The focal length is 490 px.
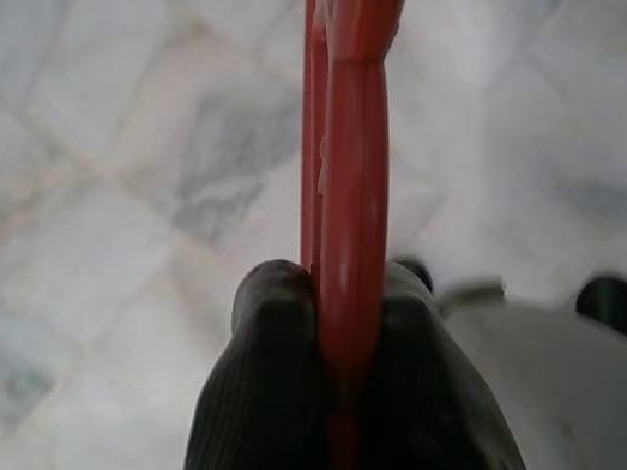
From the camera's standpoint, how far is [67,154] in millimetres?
681

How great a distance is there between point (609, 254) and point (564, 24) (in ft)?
0.948

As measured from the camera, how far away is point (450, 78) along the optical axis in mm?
618

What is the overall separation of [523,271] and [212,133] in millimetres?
439

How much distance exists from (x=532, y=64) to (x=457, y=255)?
0.836 feet

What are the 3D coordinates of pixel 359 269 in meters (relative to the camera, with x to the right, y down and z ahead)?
(0.006, 0.004, 0.062)

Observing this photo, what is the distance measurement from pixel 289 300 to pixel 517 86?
0.633 m

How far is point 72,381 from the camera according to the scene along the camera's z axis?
678 mm

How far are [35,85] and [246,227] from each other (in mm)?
406

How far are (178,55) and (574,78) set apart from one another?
50.7 cm

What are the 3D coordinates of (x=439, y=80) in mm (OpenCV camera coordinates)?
(158, -194, 619)

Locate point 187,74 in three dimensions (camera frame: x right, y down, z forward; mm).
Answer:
(-169, -215, 647)

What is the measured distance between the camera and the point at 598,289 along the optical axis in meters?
0.604

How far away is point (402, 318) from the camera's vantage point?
65mm

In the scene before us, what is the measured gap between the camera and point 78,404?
679 millimetres

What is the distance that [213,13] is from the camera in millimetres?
641

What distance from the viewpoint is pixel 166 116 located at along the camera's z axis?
65.2 centimetres

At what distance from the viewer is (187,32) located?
25.41 inches
